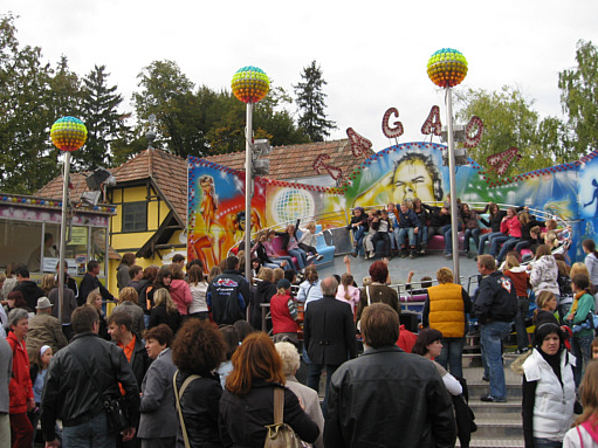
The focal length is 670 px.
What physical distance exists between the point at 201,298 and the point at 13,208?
752 centimetres

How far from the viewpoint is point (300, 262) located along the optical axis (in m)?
17.0

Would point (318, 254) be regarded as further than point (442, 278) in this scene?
Yes

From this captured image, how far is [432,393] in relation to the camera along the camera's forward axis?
12.4 ft

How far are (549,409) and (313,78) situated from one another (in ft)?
189

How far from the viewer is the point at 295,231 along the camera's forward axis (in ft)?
57.9

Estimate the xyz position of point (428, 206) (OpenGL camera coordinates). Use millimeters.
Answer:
(3433, 464, -17815)

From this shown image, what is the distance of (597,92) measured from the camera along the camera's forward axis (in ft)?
123

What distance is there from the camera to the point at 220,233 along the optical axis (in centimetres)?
1821

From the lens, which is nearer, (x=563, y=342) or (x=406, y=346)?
(x=563, y=342)

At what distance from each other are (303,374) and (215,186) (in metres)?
9.51

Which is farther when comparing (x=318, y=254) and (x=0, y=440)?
(x=318, y=254)

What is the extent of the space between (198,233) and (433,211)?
6.24 meters

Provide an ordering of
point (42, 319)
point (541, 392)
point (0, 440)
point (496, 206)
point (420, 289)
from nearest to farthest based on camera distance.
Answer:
1. point (541, 392)
2. point (0, 440)
3. point (42, 319)
4. point (420, 289)
5. point (496, 206)

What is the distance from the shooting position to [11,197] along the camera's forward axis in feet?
47.6

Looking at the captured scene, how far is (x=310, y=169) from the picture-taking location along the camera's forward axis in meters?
29.4

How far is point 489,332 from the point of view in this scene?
8038 millimetres

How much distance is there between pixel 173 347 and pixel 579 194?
15363 millimetres

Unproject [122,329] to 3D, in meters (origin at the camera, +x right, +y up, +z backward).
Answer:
(-1.58, -0.94, -6.02)

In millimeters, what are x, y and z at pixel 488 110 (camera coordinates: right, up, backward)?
(11441, 6852, -40705)

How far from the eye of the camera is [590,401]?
3736 mm

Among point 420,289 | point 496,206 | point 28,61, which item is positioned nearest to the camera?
point 420,289

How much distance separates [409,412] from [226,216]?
15.0m
